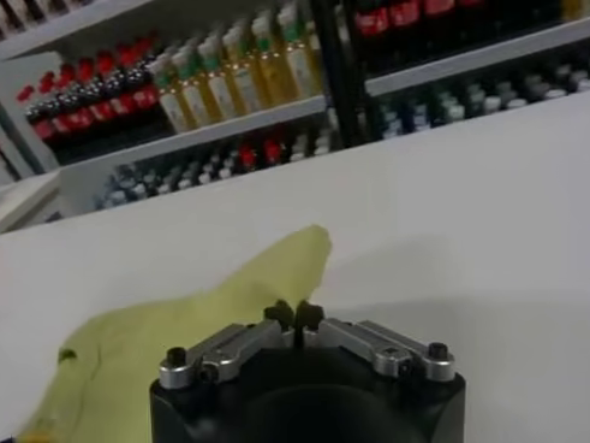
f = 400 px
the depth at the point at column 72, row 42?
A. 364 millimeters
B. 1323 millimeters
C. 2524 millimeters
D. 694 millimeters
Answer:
B
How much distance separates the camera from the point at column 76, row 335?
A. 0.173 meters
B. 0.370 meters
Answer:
B
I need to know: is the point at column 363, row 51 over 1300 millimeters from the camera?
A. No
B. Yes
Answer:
A
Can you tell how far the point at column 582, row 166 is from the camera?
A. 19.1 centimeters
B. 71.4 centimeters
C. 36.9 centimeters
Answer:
C
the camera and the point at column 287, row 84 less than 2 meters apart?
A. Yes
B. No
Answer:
A
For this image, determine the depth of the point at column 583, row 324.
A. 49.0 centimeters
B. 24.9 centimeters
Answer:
B
